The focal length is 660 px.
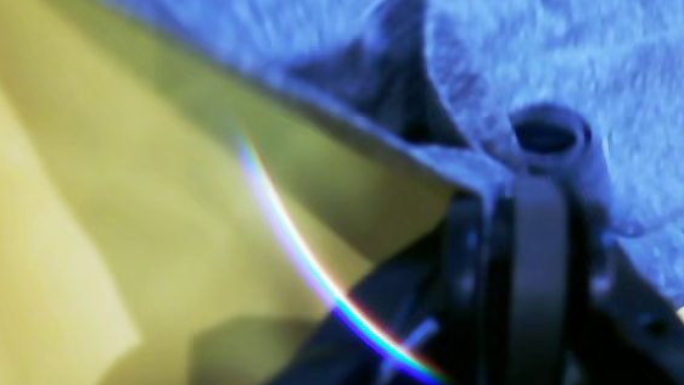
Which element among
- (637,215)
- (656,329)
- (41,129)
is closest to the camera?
(656,329)

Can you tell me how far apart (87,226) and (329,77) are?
0.061m

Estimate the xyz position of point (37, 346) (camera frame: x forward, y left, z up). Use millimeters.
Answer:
(142, 55, -30)

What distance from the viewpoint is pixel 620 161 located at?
0.215m

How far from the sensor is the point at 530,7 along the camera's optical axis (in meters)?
0.204

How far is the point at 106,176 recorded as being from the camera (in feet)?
0.489

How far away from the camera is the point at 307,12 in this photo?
0.560ft

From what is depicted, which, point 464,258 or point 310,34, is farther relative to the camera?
point 310,34

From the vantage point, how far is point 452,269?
0.094 meters

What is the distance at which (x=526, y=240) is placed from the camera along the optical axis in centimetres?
9.2

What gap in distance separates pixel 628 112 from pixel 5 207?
0.586 ft

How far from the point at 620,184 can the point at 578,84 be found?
38 millimetres

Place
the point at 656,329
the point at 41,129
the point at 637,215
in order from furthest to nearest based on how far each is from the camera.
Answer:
1. the point at 637,215
2. the point at 41,129
3. the point at 656,329

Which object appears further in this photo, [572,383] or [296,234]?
[296,234]

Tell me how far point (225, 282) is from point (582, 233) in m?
0.088

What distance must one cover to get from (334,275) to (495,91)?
7.4cm

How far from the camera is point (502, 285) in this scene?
0.093 meters

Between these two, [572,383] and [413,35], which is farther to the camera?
[413,35]

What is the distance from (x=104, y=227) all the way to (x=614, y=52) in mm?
162

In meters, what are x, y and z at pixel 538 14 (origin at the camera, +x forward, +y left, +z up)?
(0.205, -0.062, 0.056)

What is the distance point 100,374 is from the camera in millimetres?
146

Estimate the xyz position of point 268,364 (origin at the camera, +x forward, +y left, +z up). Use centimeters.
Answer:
(16.0, 1.6, -4.0)

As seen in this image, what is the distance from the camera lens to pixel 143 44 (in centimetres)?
15.4
